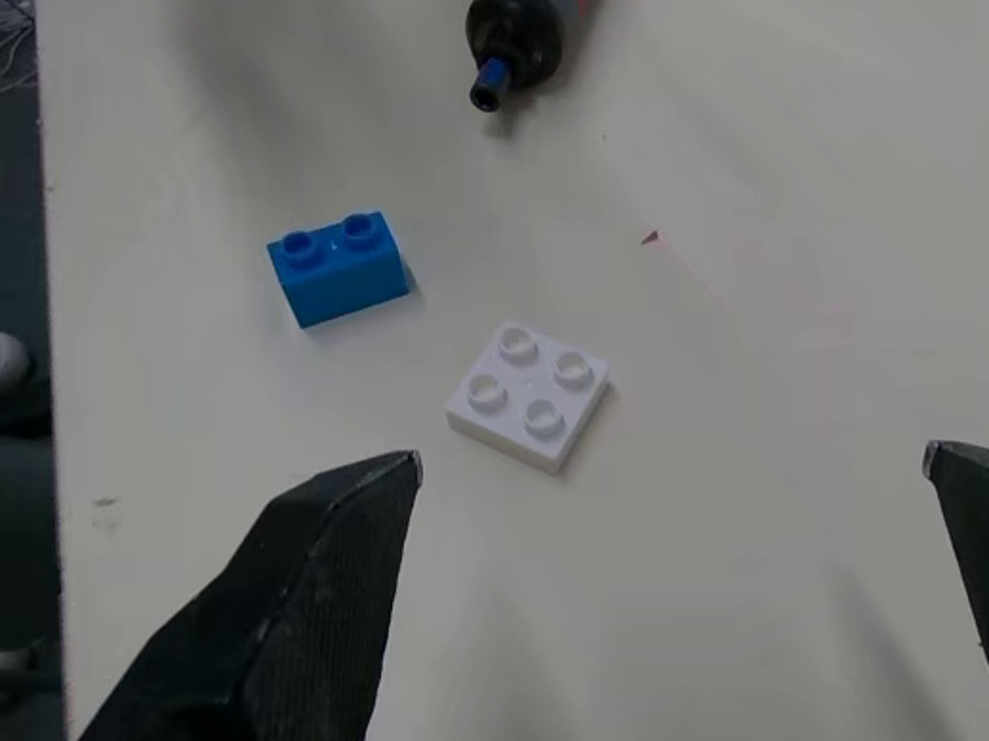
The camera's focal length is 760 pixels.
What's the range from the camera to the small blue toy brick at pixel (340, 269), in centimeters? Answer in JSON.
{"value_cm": 20.2}
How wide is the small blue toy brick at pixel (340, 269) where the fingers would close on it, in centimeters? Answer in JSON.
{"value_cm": 3.1}
